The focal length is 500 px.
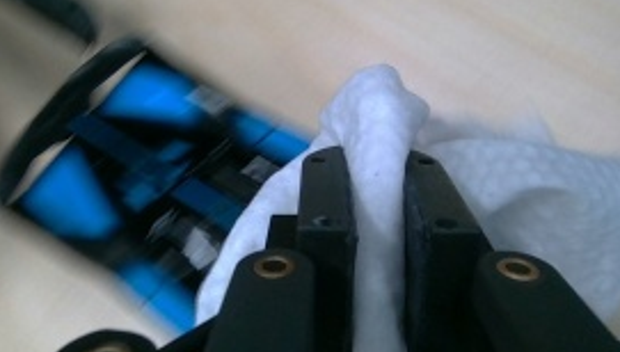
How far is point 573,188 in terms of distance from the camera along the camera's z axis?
97 millimetres

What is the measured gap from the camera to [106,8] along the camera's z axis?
0.708ft

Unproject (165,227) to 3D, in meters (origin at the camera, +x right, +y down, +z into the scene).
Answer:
(-0.039, 0.014, 0.135)

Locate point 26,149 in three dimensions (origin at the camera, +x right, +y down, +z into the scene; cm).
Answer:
(-8.4, -0.8, 14.7)

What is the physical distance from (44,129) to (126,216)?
40 mm

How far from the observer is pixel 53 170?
0.475ft

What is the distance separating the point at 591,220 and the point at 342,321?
0.06 m

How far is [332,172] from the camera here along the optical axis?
9.0 cm

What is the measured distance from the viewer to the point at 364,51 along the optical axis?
0.574ft

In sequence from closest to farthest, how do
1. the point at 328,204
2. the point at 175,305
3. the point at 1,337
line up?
the point at 328,204 < the point at 175,305 < the point at 1,337

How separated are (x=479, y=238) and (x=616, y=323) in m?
0.07

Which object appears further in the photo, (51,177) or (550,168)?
(51,177)

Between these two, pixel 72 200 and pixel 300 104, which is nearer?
pixel 72 200

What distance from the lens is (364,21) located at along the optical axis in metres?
0.18

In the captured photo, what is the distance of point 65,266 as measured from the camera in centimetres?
16.7

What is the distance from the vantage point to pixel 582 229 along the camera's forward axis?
10.0 centimetres

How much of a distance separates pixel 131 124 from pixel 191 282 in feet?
0.17

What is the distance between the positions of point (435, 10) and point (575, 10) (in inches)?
1.81

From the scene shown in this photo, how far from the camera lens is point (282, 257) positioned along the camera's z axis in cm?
7.0

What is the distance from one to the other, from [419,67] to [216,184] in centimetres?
8.0

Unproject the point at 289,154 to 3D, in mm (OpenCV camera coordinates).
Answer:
(-6, -6, 141)

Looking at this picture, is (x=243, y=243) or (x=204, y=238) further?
(x=204, y=238)

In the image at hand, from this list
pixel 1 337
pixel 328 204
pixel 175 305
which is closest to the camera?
pixel 328 204
